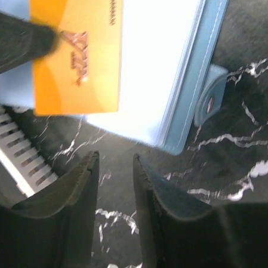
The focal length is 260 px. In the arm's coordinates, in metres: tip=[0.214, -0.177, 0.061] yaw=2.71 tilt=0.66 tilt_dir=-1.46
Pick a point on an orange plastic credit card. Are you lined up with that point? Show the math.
Orange plastic credit card: at (76, 48)
Where the gripper would land, going straight down: (133, 138)
Gap right in the picture ≈ -0.030 m
Gap up in the picture ≈ 0.061 m
Picture right, in the arm's axes = (cos(yaw), sin(yaw)) = (cos(2.71), sin(2.71)) = (-0.908, 0.418)
Picture up, in the arm's axes = (-sin(yaw), cos(yaw)) = (-0.418, -0.908)
Move = gap right × picture right + gap up × picture up = -0.030 × (-0.908, 0.418) + 0.061 × (-0.418, -0.908) = (0.002, -0.068) m
Target = tip + move = (0.214, -0.177) + (0.002, -0.068) = (0.216, -0.245) m
Length of the move = √(0.002² + (-0.068)²) = 0.068 m
Lined up (within 0.02 m)? 0.068 ≥ 0.02, so no
